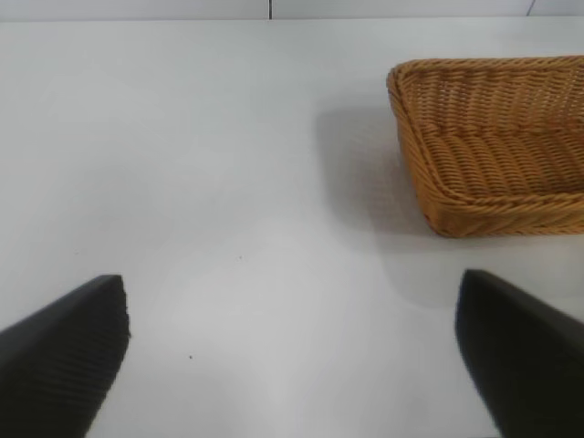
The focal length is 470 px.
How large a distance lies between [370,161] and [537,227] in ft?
0.568

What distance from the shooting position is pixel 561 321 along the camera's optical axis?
0.091 metres

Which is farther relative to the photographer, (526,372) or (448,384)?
(448,384)

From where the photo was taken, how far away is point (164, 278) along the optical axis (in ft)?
1.339

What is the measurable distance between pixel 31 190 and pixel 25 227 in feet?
0.150

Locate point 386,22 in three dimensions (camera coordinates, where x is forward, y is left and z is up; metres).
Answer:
(0.685, -0.128, 0.267)

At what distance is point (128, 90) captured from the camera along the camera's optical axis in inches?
22.17

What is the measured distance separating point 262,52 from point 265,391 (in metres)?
0.438

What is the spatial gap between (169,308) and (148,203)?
0.387 feet

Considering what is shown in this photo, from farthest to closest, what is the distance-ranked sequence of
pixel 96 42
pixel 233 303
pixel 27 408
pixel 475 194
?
pixel 96 42
pixel 475 194
pixel 233 303
pixel 27 408

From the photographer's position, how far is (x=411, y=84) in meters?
0.483

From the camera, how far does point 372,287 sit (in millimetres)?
412

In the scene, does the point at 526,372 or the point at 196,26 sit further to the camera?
the point at 196,26

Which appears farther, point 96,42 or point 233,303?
point 96,42

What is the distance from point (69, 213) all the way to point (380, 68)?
0.408m

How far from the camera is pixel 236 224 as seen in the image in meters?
0.448

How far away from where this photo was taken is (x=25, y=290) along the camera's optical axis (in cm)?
39.5

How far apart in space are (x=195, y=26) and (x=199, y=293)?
16.25 inches

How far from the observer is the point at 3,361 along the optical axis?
0.077m

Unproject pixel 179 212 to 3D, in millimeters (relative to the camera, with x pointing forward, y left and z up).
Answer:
(454, 114, -5)

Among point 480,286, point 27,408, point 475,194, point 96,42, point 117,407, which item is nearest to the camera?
point 27,408

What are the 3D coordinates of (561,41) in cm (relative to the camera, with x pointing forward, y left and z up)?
(67.3, -37.3, 23.4)

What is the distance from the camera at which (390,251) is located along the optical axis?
43.7cm
